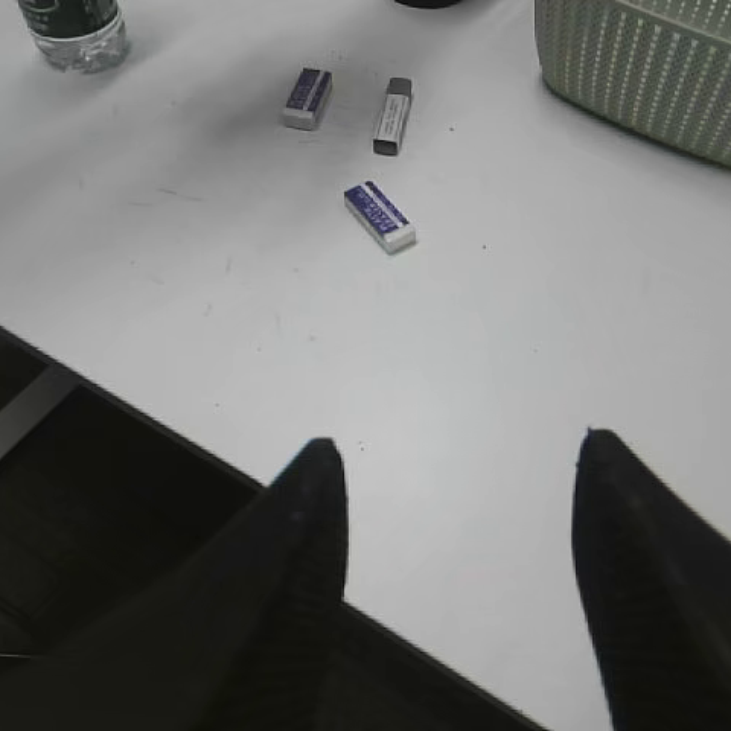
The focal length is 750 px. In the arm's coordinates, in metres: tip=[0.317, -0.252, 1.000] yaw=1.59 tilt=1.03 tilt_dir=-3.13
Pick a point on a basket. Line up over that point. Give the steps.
Basket: pixel (713, 92)
Going straight down, the gripper lands at: (451, 711)
Error right in the picture ≈ 0.153 m
Error up in the picture ≈ 0.317 m
Picture right, in the arm's axes = (cos(yaw), sin(yaw)) = (cos(1.59), sin(1.59)) = (-0.019, 1.000)
Picture up, in the arm's axes = (-sin(yaw), cos(yaw)) = (-1.000, -0.019)
Move = error right × picture right + error up × picture up = 0.153 × (-0.019, 1.000) + 0.317 × (-1.000, -0.019) = (-0.320, 0.147) m
New position = tip + move = (0.317, -0.252) + (-0.320, 0.147) = (-0.003, -0.105) m
Length of the move = √((-0.320)² + 0.147²) = 0.352 m
Lined up before moving (within 0.02 m)? 0.352 ≥ 0.02, so no
